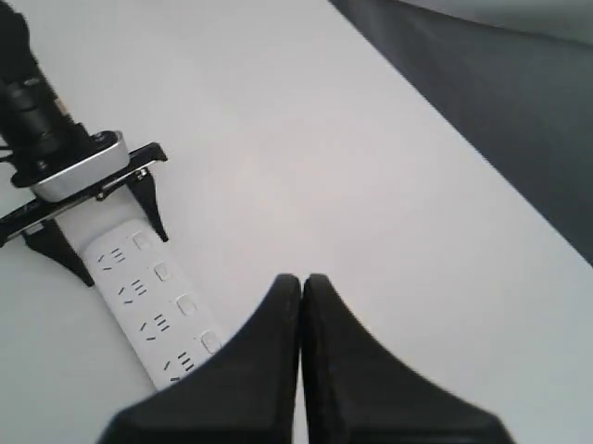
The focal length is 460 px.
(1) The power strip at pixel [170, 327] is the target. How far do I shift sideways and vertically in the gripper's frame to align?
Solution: Left 10.9 centimeters, down 17.1 centimeters.
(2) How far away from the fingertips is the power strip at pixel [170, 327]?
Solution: Around 31.5 centimeters.
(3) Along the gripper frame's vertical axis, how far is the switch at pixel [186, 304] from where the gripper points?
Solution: Down 15.9 centimeters.
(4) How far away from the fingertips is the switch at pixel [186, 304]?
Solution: Around 31.9 centimeters.
